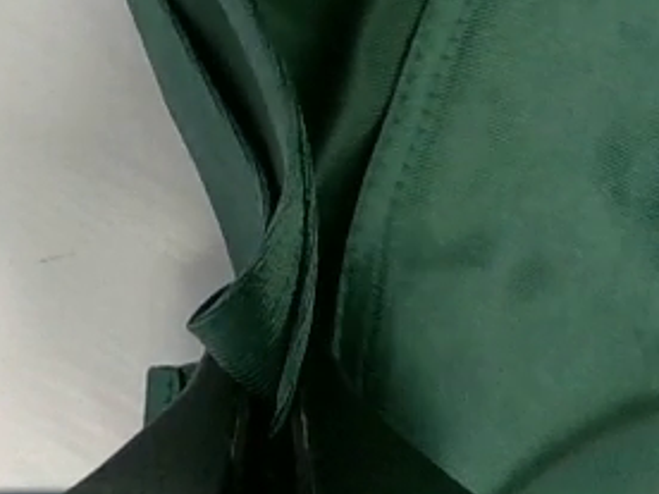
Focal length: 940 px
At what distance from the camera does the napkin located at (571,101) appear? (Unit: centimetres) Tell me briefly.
The depth is 16.2 cm.
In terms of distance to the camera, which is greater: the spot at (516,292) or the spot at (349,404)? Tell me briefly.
It's the spot at (516,292).
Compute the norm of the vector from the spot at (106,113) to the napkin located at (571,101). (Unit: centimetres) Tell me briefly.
Looks like 8.3 cm.
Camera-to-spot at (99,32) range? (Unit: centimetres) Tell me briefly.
Somewhere near 16.5 cm.
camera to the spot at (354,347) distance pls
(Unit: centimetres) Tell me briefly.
17.1 cm, roughly.
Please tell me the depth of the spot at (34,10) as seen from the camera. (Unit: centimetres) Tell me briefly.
Estimated at 16.4 cm.
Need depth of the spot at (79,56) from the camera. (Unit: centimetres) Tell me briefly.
16.7 cm, roughly.
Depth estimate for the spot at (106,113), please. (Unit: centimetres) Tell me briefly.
Close to 17.1 cm.
